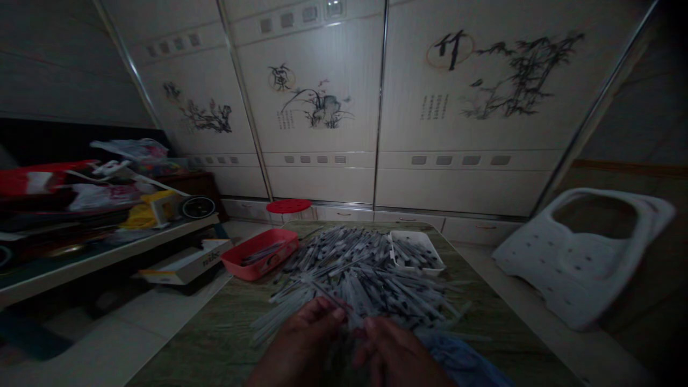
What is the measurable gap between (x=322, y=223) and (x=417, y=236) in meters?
0.40

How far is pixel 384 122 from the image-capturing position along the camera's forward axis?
1073 millimetres

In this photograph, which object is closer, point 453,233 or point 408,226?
point 408,226

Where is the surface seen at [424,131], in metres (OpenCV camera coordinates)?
(0.473, -0.540, 1.033)

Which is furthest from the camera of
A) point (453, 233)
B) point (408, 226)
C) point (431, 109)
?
point (453, 233)

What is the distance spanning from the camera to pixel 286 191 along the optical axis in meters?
1.62

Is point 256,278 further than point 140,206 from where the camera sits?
No

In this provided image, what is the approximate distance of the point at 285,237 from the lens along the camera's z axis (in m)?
0.65

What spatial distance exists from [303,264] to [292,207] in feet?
2.63

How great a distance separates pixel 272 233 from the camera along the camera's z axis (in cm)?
62.0

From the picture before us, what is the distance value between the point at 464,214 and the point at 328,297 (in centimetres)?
131.0

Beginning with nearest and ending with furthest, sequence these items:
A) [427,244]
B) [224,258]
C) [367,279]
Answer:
1. [367,279]
2. [224,258]
3. [427,244]

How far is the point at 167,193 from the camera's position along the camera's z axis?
108.4cm

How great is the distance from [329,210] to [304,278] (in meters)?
1.07

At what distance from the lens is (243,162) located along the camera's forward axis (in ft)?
5.28

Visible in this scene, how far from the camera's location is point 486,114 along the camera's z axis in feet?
2.97

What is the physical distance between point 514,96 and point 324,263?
52.24 inches

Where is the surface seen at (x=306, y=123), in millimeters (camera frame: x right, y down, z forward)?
(-279, -724, 1237)

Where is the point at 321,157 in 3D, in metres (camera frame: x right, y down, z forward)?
(-0.191, -0.423, 1.331)

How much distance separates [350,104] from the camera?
110.2 centimetres

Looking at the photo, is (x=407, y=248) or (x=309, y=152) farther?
(x=309, y=152)

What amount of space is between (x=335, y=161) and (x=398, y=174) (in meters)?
0.48

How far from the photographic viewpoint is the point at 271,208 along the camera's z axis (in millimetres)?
1230
